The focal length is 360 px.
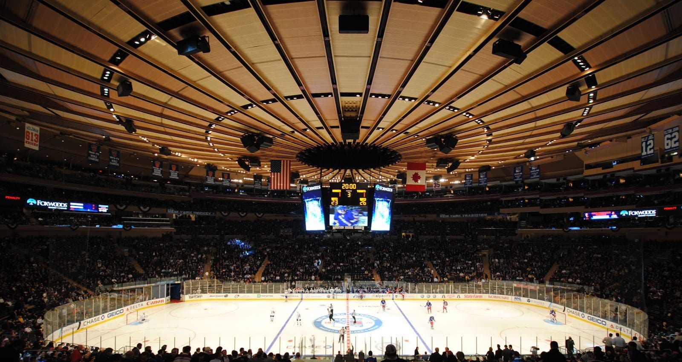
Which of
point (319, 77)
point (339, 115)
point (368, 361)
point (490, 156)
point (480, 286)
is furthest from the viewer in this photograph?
point (480, 286)

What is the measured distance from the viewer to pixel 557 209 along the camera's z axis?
3822cm

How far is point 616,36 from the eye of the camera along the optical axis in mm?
8211

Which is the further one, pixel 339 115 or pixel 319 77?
pixel 339 115

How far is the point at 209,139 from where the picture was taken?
1844 centimetres

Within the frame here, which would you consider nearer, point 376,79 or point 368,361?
point 368,361

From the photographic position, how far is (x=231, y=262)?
40.9 meters

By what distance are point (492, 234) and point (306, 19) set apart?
45.4 metres

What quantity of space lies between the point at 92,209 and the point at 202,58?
28.7 metres

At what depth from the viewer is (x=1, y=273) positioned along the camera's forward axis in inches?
924

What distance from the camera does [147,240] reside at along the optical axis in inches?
1570

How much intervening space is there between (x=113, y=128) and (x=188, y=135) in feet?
11.3

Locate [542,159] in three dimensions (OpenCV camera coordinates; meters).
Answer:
(14.46, -1.57, 26.06)

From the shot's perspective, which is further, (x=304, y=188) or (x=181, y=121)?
(x=304, y=188)

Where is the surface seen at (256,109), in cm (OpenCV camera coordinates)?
(-322, -275, 1393)

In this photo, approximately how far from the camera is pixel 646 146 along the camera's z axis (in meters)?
15.1

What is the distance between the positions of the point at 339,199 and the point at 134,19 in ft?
43.9

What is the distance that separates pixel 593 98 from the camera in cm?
1231

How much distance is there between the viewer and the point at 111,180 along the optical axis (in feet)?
114

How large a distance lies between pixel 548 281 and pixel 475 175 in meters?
13.3

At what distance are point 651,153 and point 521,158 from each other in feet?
33.2

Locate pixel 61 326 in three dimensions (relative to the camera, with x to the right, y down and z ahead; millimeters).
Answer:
(-15255, 7912, 19828)

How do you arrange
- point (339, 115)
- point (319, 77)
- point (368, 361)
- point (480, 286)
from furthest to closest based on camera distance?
point (480, 286) → point (339, 115) → point (319, 77) → point (368, 361)
